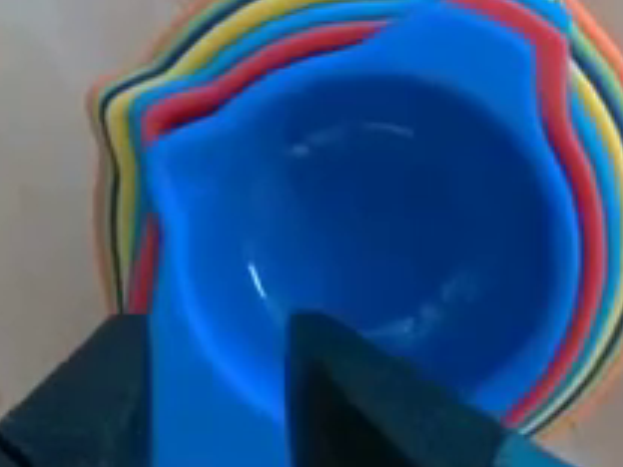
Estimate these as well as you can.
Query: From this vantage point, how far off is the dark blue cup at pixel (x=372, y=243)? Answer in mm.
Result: 143
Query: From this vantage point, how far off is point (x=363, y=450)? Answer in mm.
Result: 82
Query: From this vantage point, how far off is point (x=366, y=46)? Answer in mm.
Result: 130
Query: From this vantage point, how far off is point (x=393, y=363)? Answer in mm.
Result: 94
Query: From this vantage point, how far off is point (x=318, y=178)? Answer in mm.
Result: 140
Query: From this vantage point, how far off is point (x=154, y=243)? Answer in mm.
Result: 133
